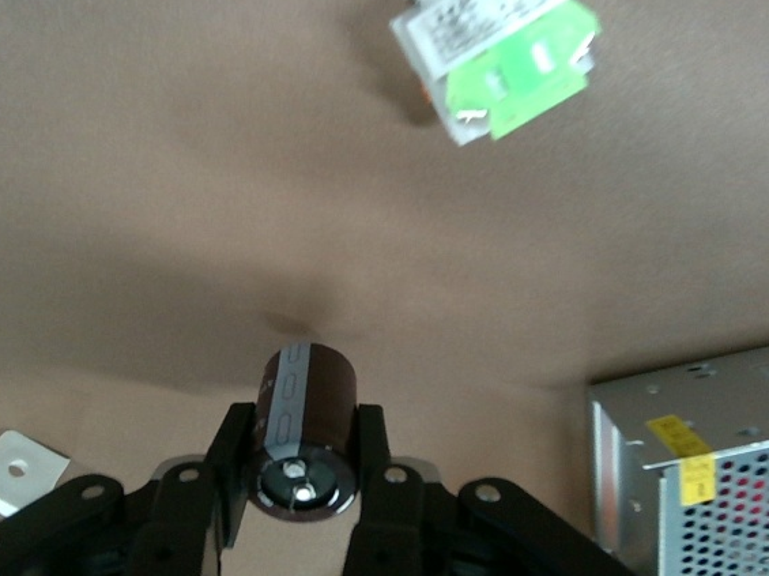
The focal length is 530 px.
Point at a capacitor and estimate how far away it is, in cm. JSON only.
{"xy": [301, 466], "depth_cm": 13.0}
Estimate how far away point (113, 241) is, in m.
0.16
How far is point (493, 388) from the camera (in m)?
0.19
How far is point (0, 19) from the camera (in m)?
0.13
